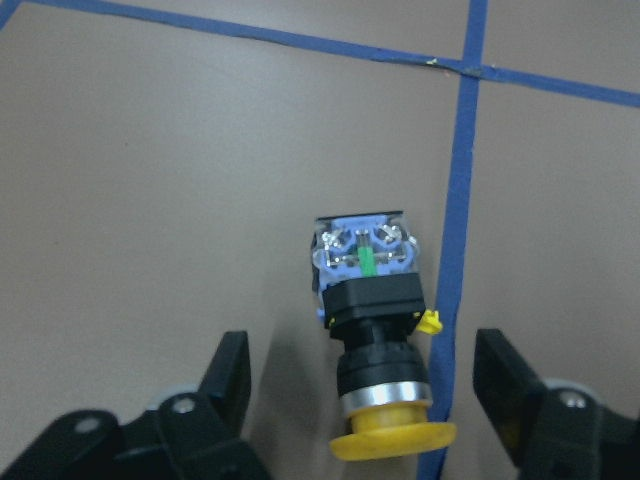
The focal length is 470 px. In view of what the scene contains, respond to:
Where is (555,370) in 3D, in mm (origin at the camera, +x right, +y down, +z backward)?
(85, 50, -175)

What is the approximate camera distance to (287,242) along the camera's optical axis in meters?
0.194

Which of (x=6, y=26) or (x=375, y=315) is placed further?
(x=6, y=26)

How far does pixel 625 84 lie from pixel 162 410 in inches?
10.30

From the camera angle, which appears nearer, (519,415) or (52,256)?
(519,415)

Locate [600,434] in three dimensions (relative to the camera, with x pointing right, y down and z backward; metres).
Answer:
(0.057, 0.041, -0.097)

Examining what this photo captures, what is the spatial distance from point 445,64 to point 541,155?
6.8cm

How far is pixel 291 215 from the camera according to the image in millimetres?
200

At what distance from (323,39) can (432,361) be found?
17.1 centimetres

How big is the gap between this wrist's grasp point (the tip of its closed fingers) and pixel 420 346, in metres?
0.030

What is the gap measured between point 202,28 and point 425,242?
0.162 meters

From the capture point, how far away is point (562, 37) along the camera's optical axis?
0.253 meters

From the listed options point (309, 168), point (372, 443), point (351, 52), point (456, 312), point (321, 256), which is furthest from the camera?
point (351, 52)

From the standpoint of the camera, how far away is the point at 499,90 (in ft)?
0.771

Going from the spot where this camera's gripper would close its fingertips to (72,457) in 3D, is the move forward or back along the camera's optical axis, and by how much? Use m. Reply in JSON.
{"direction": "back", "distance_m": 0.071}

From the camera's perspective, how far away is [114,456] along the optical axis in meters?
0.094

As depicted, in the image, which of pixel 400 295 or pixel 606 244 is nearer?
pixel 400 295

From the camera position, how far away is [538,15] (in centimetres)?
26.0

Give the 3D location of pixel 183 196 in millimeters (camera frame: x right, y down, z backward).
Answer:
(-62, -18, -202)

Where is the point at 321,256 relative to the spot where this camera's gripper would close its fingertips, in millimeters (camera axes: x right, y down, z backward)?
(-14, -32, -3)

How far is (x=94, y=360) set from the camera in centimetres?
17.0

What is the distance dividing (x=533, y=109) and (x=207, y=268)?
17.3 cm

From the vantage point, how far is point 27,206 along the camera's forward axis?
0.646 feet

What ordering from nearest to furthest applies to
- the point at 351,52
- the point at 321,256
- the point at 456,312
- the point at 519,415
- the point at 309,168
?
the point at 519,415, the point at 321,256, the point at 456,312, the point at 309,168, the point at 351,52

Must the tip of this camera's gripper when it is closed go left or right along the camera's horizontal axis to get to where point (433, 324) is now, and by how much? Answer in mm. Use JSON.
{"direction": "right", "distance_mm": 25}

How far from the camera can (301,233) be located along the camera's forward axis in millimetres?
196
